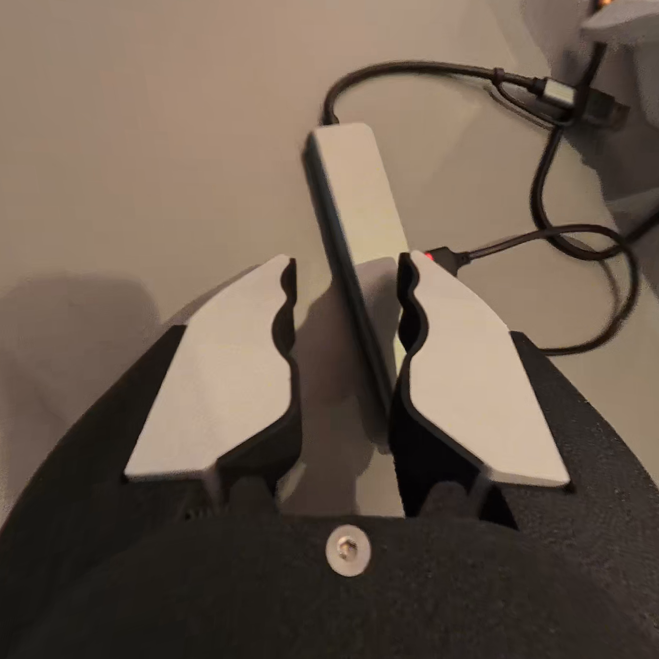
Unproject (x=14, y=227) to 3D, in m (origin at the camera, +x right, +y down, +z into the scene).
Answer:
(-0.108, -0.037, 0.135)

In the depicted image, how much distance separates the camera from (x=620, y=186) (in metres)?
0.192

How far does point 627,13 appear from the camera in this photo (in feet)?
0.490

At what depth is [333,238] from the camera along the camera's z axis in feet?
0.520

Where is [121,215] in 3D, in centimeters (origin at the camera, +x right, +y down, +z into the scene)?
(-7.7, -4.3, 14.2)

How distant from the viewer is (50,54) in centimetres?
13.4

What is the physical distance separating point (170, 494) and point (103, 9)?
0.576ft

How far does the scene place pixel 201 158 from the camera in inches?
5.77

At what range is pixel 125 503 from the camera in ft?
0.207

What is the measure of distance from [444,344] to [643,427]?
0.181 m

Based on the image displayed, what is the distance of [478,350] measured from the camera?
8.6cm

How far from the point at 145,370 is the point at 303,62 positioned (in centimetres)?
14.6

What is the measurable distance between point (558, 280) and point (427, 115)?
10.5 cm

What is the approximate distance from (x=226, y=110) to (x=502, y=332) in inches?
5.35

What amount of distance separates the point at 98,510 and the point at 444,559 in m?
0.050

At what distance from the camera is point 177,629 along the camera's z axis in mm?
48

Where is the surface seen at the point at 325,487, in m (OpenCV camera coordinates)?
(-0.001, 0.061, 0.161)

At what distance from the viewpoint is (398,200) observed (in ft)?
0.542
